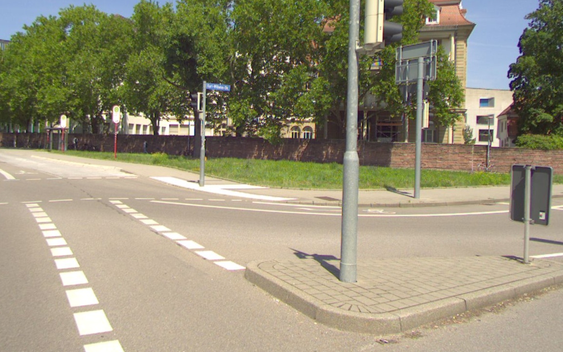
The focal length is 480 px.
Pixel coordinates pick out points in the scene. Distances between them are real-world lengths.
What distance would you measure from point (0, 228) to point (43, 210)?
2.04 meters

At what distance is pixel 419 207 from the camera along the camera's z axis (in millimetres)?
14781

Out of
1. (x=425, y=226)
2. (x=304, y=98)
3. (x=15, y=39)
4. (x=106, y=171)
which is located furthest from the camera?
(x=15, y=39)

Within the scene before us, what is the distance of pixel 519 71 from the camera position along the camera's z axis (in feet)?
248

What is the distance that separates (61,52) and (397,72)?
48.8 m

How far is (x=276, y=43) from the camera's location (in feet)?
164

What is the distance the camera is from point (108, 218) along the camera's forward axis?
8.84m

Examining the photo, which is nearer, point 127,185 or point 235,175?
point 127,185

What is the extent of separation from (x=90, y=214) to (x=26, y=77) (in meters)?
55.8

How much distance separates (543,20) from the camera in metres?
52.0

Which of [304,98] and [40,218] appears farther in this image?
[304,98]

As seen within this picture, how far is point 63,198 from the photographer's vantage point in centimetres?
1134

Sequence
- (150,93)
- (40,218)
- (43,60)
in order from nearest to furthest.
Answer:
(40,218) < (150,93) < (43,60)

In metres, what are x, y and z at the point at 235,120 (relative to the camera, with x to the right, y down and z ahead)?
(-4.40, -5.00, 45.20)

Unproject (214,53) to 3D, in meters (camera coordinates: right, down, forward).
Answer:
(-4.28, -7.50, 29.92)

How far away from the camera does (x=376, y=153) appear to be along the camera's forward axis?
150 ft

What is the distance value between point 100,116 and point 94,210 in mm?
63969

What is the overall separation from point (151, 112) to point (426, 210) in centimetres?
4674

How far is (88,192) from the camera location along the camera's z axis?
12649mm

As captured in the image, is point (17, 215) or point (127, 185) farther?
point (127, 185)

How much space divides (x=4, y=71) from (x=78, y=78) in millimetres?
19127

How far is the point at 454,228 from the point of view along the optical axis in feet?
34.9

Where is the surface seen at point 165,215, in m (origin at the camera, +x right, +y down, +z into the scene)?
(-2.37, 0.76, 9.65)
